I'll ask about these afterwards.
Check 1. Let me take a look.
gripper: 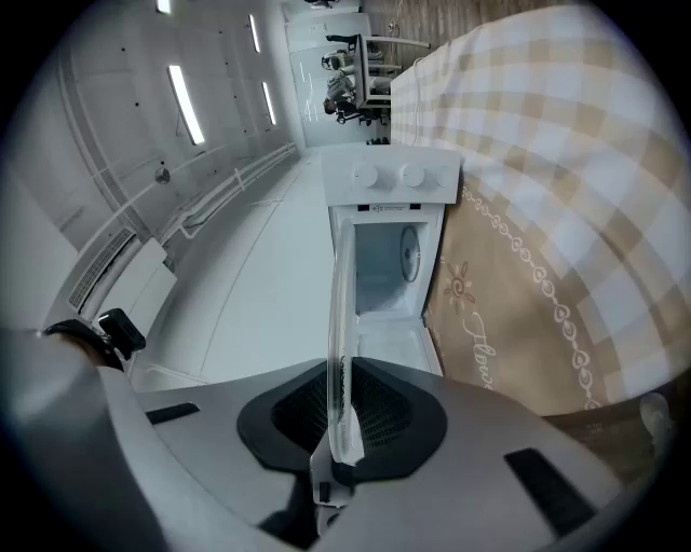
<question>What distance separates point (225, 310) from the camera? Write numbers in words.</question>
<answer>one thousand one hundred ninety-six millimetres</answer>
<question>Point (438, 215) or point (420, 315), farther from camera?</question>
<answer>point (420, 315)</answer>
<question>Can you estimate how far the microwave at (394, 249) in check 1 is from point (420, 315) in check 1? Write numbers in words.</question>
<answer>two hundred seventy-seven millimetres</answer>
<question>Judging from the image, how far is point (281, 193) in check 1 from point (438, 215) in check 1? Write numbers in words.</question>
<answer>two thousand nine hundred seventy-five millimetres</answer>
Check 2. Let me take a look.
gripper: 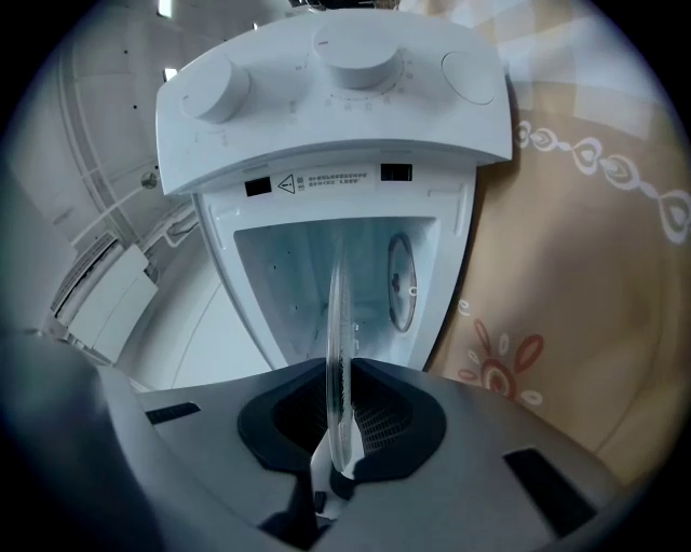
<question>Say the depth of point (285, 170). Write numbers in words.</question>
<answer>ninety-seven millimetres</answer>
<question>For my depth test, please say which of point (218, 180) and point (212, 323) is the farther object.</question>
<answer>point (212, 323)</answer>
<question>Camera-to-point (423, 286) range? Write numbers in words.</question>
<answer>one hundred fifty-four millimetres</answer>
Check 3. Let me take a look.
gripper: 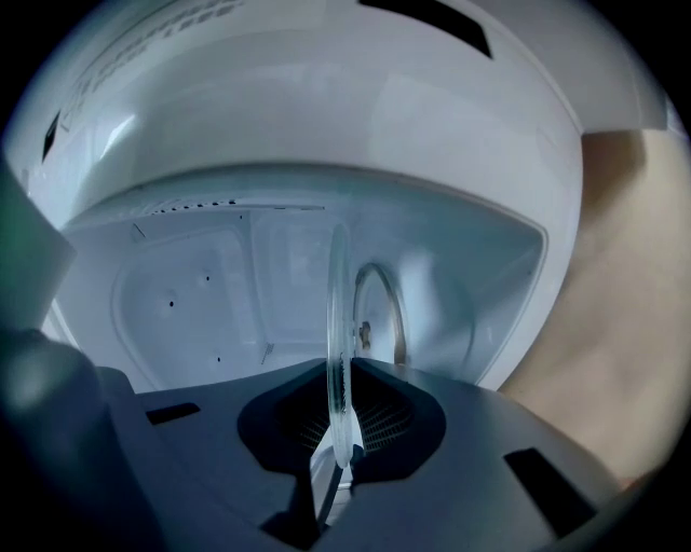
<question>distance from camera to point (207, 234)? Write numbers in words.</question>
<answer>one hundred fifty-six millimetres</answer>
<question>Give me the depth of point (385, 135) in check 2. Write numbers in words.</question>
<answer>sixty-two millimetres</answer>
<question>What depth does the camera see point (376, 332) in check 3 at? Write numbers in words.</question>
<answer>one hundred sixty-four millimetres</answer>
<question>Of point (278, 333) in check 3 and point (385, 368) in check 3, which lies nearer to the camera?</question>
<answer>point (385, 368) in check 3</answer>
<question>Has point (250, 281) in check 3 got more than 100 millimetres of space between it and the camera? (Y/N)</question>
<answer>Y</answer>
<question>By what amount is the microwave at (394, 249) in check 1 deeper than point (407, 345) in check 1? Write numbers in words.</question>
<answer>two hundred ten millimetres</answer>
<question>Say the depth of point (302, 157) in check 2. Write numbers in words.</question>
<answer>eighty-three millimetres</answer>
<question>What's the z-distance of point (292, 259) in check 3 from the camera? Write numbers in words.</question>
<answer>two hundred sixty-five millimetres</answer>
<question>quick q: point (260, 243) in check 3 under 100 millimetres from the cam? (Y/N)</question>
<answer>N</answer>
